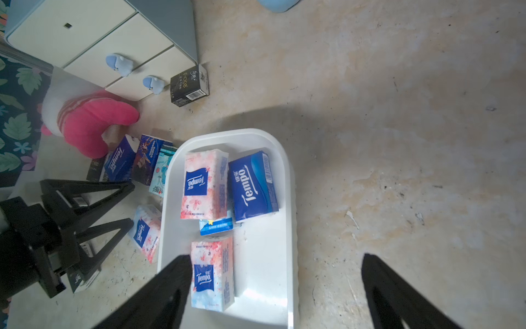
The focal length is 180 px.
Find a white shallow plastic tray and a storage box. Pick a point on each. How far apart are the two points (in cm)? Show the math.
White shallow plastic tray: pixel (265, 250), depth ≈ 23.8 cm
Storage box: pixel (189, 84), depth ≈ 30.3 cm
Gap across the image ≈ 26.0 cm
Depth gap = 30.3 − 23.8 = 6.5 cm
Distance = √(gap across the image² + depth gap²) = √(26.0² + 6.5²) = 26.8 cm
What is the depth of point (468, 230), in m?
0.17
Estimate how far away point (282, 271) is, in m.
0.23
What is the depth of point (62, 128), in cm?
30.6
